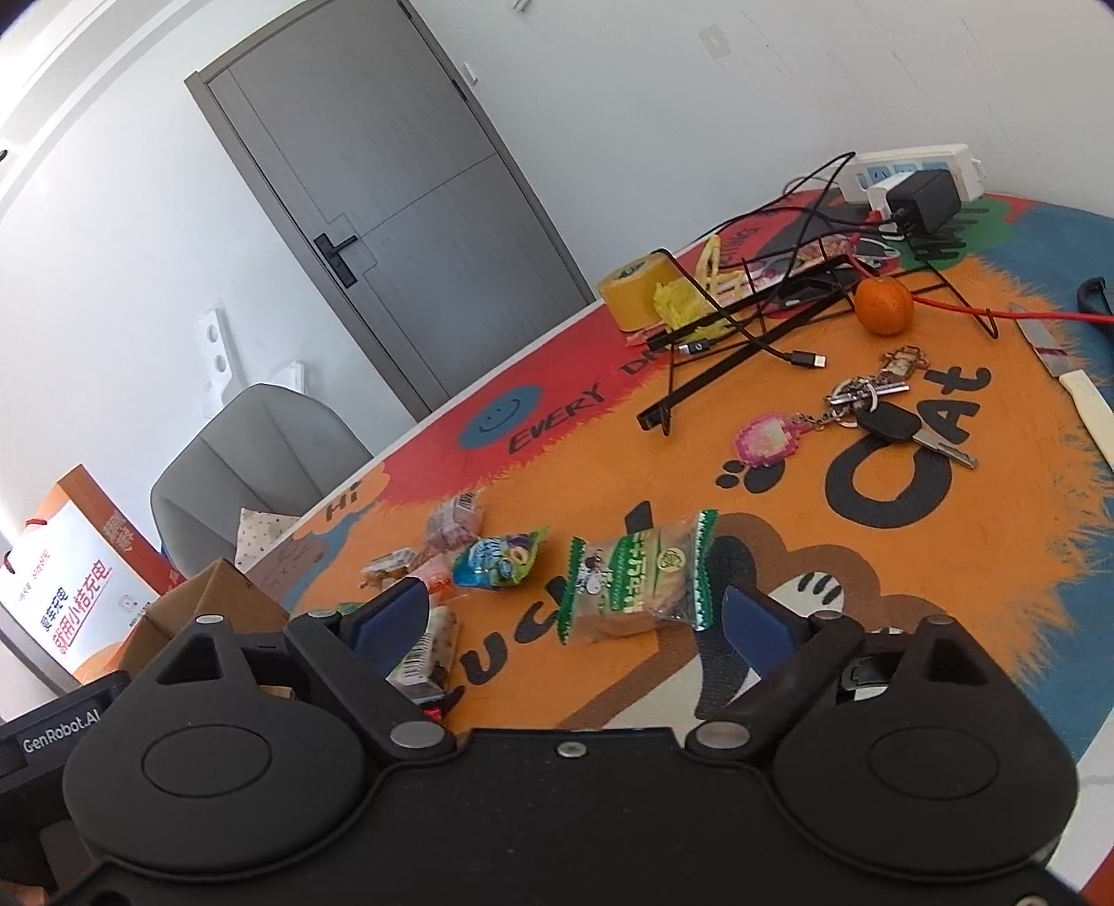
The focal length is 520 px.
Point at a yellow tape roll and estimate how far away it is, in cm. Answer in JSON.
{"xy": [628, 290], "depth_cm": 46.9}
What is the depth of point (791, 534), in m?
0.230
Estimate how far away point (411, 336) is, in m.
1.890
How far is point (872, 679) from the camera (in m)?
0.077
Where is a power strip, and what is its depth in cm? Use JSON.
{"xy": [872, 168], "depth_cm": 40.5}
